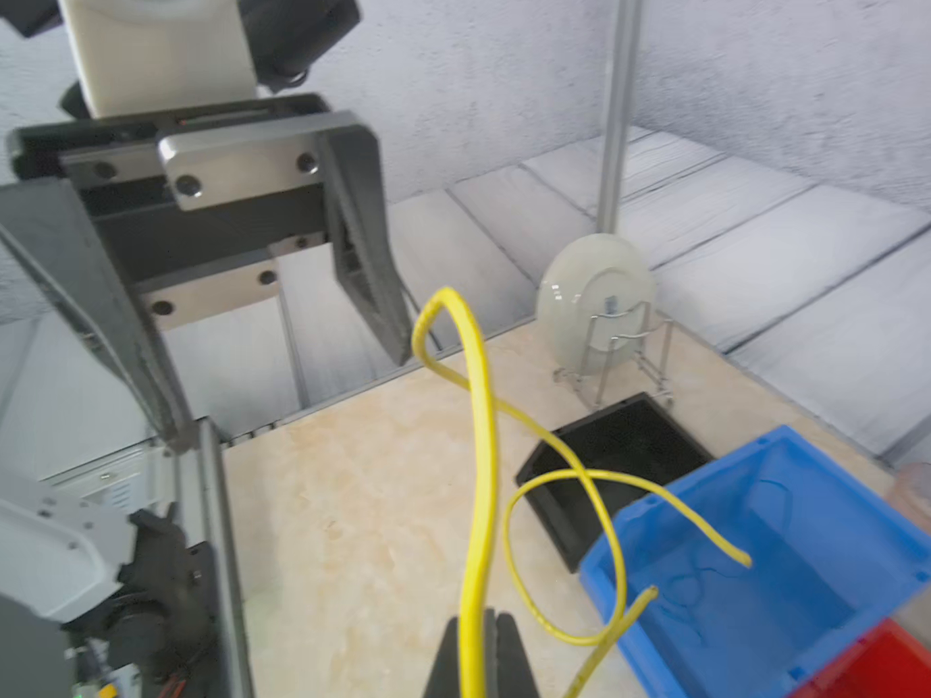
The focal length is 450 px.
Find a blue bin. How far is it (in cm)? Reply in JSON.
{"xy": [739, 633], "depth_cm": 41.5}
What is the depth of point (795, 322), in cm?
58.0
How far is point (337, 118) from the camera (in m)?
0.16
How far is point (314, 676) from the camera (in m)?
0.42
